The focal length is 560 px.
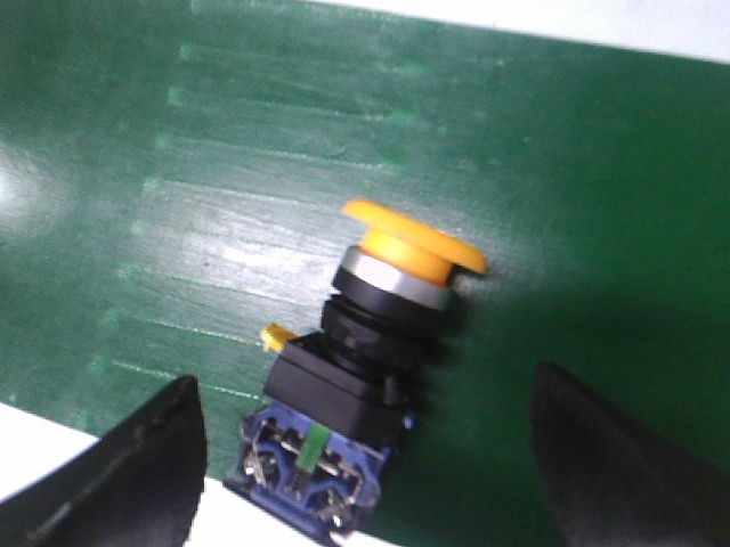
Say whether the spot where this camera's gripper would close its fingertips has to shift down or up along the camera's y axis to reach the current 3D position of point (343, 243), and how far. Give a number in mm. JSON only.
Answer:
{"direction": "up", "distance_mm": 37}

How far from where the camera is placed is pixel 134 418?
95 millimetres

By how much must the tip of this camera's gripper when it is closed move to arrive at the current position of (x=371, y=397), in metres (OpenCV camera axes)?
(-0.001, -0.001, 0.011)

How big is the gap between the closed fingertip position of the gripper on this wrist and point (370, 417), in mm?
10

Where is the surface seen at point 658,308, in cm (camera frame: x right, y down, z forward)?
(7.6, 1.2, 14.4)

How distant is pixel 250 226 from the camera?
16.7cm

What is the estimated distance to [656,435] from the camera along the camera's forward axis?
0.086m

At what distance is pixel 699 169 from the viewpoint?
145 millimetres

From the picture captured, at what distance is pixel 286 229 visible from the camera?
0.540 feet

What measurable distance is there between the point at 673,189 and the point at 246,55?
12.6 cm

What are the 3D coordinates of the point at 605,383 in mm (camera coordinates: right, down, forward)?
(62, 32, 145)

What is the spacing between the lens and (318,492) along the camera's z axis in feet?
0.418

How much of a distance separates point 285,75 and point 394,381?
96mm

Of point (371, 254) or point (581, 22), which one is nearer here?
point (371, 254)

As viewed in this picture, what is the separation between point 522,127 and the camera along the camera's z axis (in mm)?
154

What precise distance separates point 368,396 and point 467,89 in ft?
0.292

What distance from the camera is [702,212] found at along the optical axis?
144 millimetres

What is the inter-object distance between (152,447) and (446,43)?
0.422 ft

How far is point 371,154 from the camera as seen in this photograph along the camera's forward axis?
0.162 metres

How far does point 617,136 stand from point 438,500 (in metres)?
0.107

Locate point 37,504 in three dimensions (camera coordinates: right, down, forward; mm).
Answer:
(-41, 31, 72)

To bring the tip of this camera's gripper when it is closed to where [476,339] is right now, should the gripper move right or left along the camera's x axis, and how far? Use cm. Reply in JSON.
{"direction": "right", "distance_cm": 2.8}

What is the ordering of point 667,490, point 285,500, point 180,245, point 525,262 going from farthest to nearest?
point 180,245
point 525,262
point 285,500
point 667,490

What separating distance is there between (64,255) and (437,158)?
4.72 inches

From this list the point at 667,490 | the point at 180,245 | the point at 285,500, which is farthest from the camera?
the point at 180,245

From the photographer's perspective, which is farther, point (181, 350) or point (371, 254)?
point (181, 350)

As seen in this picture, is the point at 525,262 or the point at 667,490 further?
the point at 525,262
